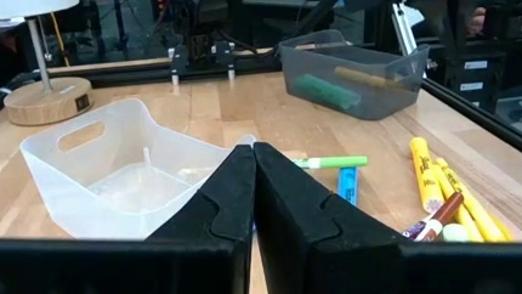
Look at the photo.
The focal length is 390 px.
Operator: Moving the center of a region of interest from the green marker seen at [329, 162] over to the yellow highlighter seen at [464, 219], is the horizontal move to the right or left?
Robot: Right
Operator: For someone facing the camera, would it be right to tell them the green marker seen at [329, 162] is on their left compared to the yellow marker seen at [431, 198]?
Robot: No
Operator: Suppose a fan blew on the yellow highlighter seen at [464, 219] from the side that faces away from the centre of the picture. Which way would it get pushed, left or right?
Robot: Left
Operator: Were the yellow marker seen at [431, 198] exchanged with an item placed at the very middle of the picture, in which direction, right or left, would the yellow marker seen at [431, 198] be carried?
Robot: Left
